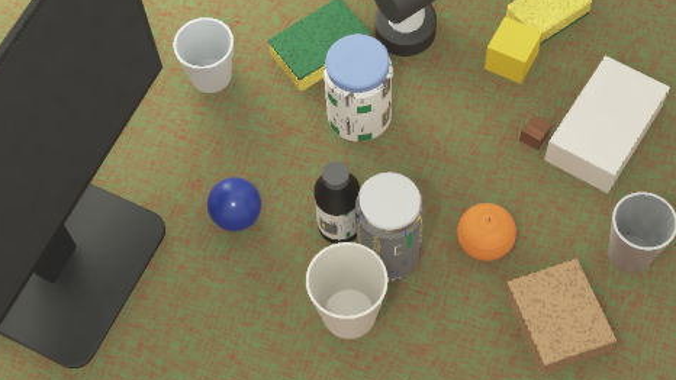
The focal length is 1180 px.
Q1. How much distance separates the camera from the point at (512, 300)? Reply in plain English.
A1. The depth at the point at (512, 300) is 1.38 m.

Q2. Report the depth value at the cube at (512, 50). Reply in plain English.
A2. Judging by eye, the cube at (512, 50) is 1.50 m from the camera.

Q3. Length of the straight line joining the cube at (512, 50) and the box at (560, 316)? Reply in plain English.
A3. The 3D distance between the cube at (512, 50) and the box at (560, 316) comes to 0.35 m.

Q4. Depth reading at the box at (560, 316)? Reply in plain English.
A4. Measured from the camera, the box at (560, 316) is 1.36 m away.

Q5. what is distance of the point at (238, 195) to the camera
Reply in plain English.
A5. The camera is separated from the point at (238, 195) by 1.41 m.

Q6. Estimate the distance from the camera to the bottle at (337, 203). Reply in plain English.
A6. In this image, the depth of the bottle at (337, 203) is roughly 1.35 m.

